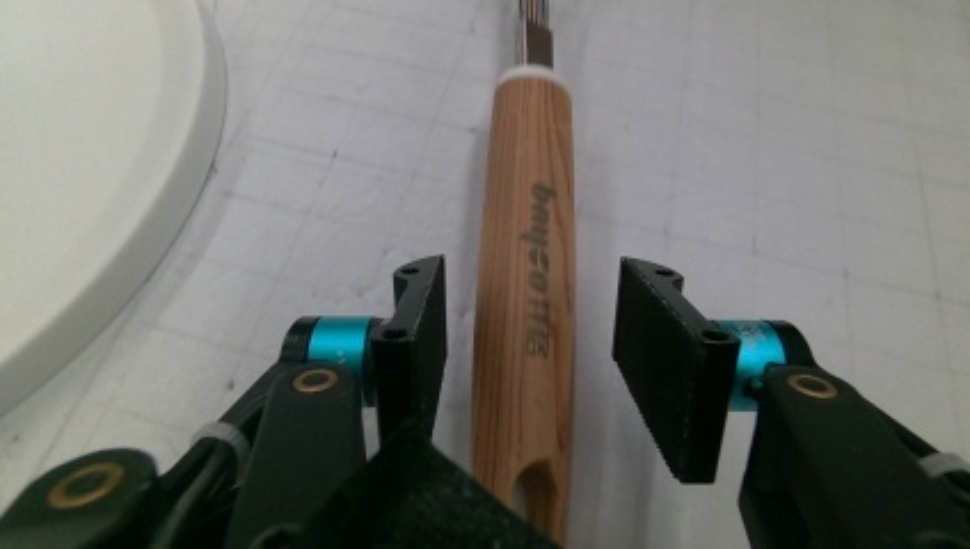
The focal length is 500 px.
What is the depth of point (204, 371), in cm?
11.6
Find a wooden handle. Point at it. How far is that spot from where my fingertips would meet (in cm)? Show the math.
Where the fingertips would meet: at (527, 307), depth: about 11.4 cm
Wooden handle: at (527, 259), depth: about 10.4 cm
Forward = object depth - fingertip depth = 10.4 - 11.4 = -1.0 cm
Right of the fingertips: about -0.1 cm
Down from the fingertips: about -1.1 cm
Straight-line distance = sqrt(forward^2 + right^2 + down^2) = sqrt((-1.0)^2 + (-0.1)^2 + (-1.1)^2) = 1.5 cm
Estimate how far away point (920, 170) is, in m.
0.15
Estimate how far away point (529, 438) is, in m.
0.08
